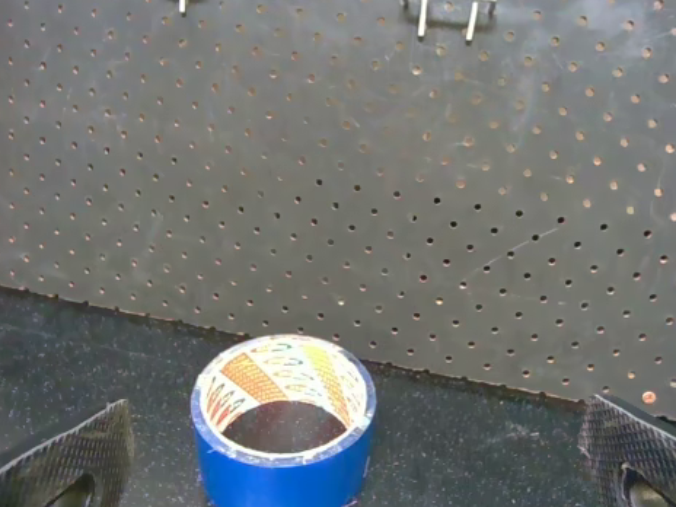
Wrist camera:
Measured at the fingertips, my distance to the tape roll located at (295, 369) is 18.6 cm.
